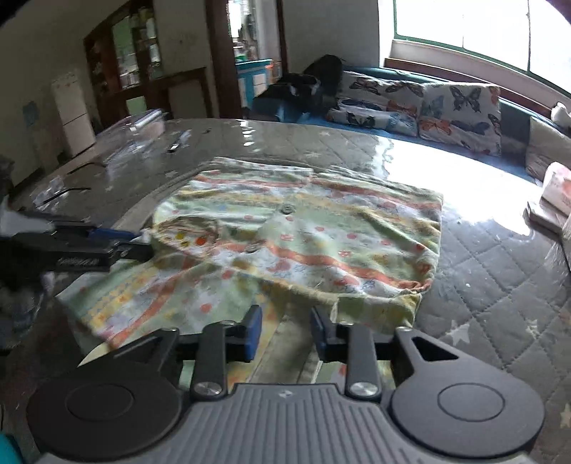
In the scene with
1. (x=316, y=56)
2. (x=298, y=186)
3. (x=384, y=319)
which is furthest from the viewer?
(x=316, y=56)

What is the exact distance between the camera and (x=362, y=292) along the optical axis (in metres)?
0.194

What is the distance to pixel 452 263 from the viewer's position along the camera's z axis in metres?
0.217

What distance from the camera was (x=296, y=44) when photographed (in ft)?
5.531

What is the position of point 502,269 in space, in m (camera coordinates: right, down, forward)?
(0.223, 0.022, 0.203)

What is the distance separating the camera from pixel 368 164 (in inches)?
14.65

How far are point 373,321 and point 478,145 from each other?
1702 mm

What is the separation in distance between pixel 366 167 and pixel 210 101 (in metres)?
2.709

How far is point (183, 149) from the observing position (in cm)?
48.7

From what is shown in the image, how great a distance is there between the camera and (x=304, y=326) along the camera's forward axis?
17.3cm

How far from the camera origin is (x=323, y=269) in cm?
22.1

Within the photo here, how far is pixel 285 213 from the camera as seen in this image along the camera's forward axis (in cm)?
28.8

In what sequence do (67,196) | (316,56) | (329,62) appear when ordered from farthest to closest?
1. (316,56)
2. (329,62)
3. (67,196)

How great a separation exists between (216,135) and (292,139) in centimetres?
17.5

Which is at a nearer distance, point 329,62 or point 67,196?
point 67,196

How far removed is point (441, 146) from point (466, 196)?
128.3cm

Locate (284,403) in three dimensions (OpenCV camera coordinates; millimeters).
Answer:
(0, 33, 49)

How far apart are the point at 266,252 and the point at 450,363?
197 millimetres

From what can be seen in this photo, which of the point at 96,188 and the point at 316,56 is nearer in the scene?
the point at 96,188

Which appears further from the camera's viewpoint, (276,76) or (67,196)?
(276,76)

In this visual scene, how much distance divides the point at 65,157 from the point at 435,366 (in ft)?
16.491

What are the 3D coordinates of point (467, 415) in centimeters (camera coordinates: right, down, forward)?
(3.8, 3.5, 3.7)

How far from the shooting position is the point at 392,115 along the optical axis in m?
1.414
